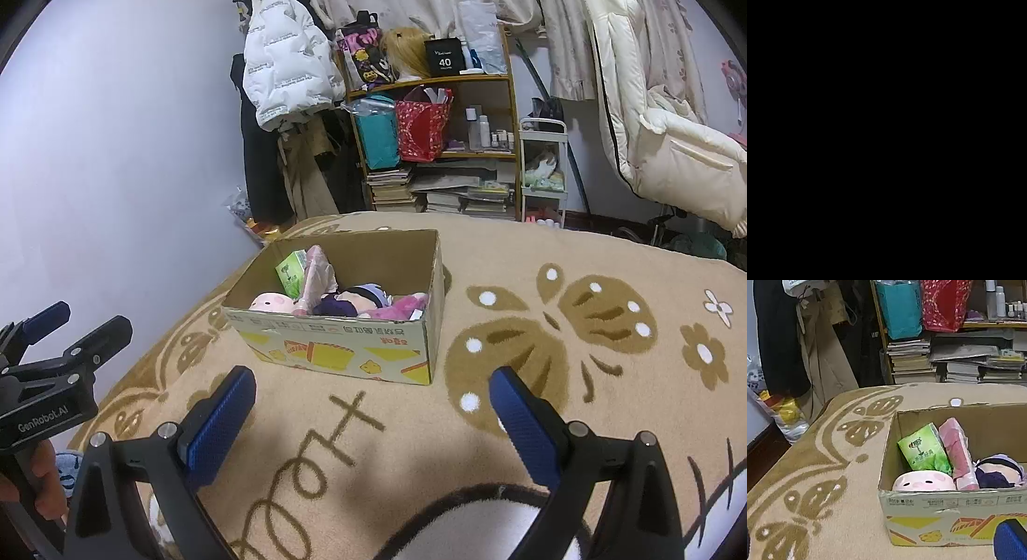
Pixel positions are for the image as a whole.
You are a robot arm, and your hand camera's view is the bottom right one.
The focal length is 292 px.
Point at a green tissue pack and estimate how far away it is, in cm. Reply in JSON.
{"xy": [923, 451], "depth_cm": 37.8}
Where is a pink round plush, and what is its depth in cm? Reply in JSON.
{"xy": [923, 482], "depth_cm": 31.5}
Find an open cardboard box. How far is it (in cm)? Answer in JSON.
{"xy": [989, 516], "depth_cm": 28.5}
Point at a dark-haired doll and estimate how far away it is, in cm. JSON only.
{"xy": [998, 470], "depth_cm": 34.4}
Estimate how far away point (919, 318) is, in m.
1.128
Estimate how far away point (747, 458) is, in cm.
132.2
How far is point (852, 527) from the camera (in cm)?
39.0
